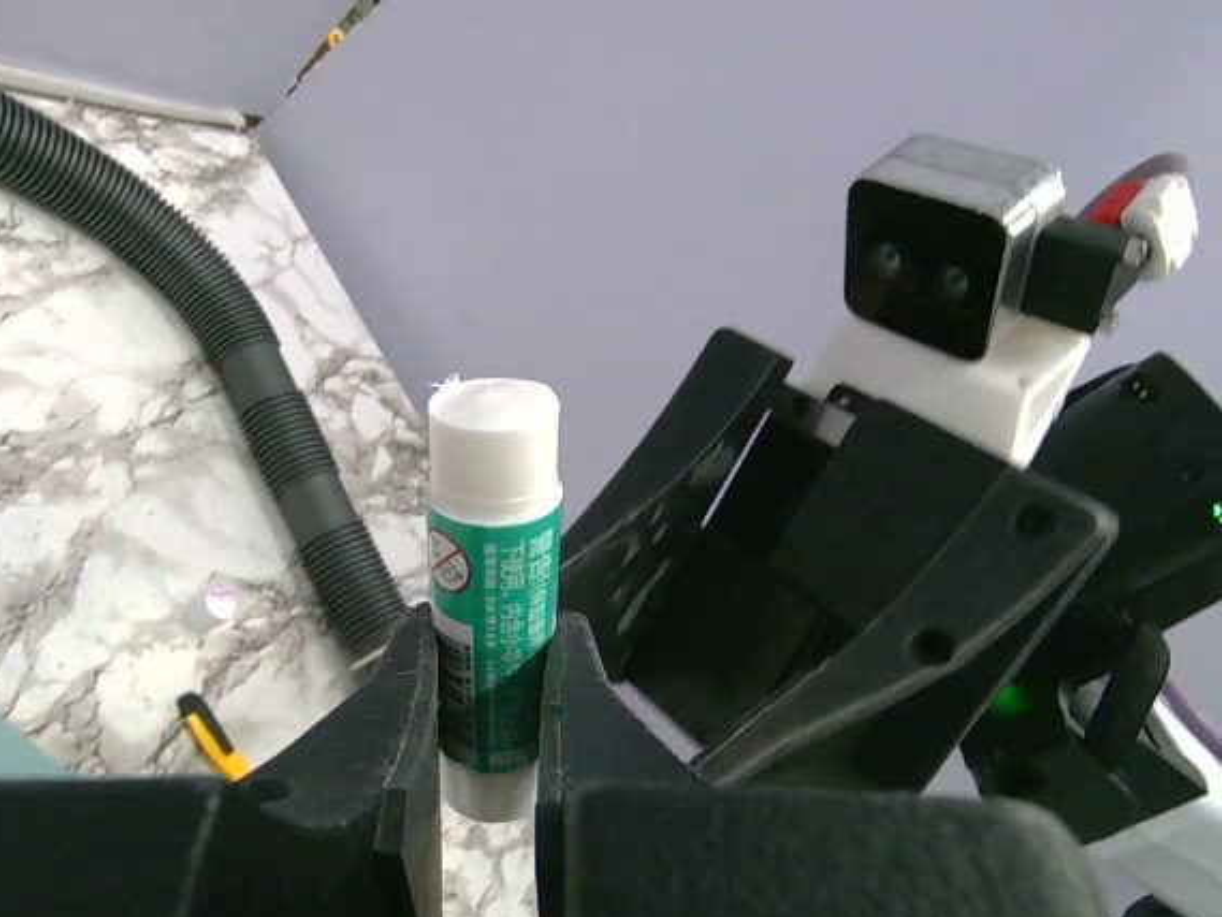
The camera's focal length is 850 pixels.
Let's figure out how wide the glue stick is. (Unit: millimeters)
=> roughly 18mm
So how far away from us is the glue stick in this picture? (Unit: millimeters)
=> roughly 109mm
